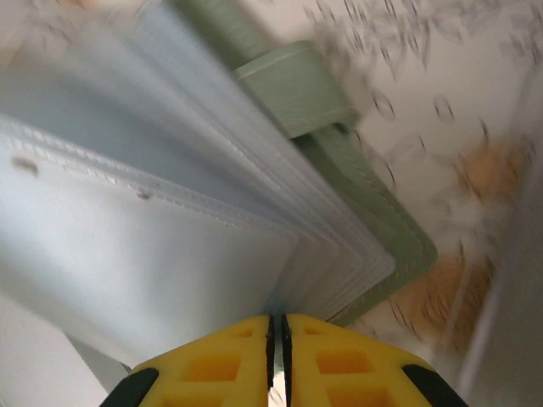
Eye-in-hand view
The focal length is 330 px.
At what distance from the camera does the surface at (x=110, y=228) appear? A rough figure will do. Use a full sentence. The camera is separated from the surface at (x=110, y=228) by 10 cm.
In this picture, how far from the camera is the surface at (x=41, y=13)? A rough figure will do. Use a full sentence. From where the picture was taken, the surface at (x=41, y=13) is about 11 cm away.
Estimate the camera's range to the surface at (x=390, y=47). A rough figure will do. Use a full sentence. The camera is separated from the surface at (x=390, y=47) by 9 cm.
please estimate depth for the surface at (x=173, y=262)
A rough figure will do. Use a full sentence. The camera is separated from the surface at (x=173, y=262) by 10 cm.
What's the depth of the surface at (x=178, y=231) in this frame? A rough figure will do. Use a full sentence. The distance between the lens and the surface at (x=178, y=231) is 10 cm.
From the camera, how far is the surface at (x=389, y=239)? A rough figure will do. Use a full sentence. Along the camera's viewing axis, the surface at (x=389, y=239) is 9 cm out.
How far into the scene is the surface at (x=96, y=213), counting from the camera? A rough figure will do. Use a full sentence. By my estimate, the surface at (x=96, y=213) is 10 cm from the camera.
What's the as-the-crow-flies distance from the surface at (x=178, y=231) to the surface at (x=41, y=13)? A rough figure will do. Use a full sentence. A string stretched from the surface at (x=178, y=231) to the surface at (x=41, y=13) would measure 9 cm.
